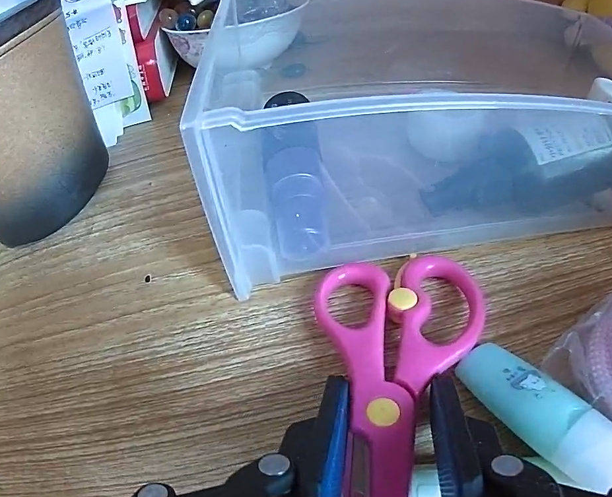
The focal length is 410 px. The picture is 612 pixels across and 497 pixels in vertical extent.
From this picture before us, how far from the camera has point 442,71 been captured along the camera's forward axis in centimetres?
26.1

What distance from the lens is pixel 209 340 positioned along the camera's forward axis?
146 millimetres

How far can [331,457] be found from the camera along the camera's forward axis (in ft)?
0.263

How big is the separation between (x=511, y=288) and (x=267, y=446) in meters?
0.112

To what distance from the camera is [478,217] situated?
0.148 m

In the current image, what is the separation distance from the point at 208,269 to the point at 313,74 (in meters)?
0.161

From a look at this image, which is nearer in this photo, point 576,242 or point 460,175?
point 460,175

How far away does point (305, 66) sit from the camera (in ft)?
0.831

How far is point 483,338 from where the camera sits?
0.445ft

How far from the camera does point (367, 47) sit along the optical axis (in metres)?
0.243

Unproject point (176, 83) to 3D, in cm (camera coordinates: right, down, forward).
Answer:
(-10.6, -12.9, 29.1)

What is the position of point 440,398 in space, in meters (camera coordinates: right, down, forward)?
(0.034, 0.039, 0.096)

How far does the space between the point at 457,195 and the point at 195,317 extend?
108 millimetres

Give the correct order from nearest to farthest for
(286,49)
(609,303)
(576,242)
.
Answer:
(609,303)
(576,242)
(286,49)

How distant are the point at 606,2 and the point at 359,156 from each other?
35.5 cm

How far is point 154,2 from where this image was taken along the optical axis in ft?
0.738

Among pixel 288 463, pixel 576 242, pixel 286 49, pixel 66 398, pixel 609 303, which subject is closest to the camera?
pixel 288 463

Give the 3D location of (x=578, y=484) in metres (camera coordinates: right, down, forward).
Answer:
(0.072, 0.065, 0.079)

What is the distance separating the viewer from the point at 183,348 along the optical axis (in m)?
0.144

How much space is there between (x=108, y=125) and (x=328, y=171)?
20.1cm

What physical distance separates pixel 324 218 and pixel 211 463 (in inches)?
3.50

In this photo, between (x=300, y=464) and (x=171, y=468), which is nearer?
(x=300, y=464)

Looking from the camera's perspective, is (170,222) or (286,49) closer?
(170,222)
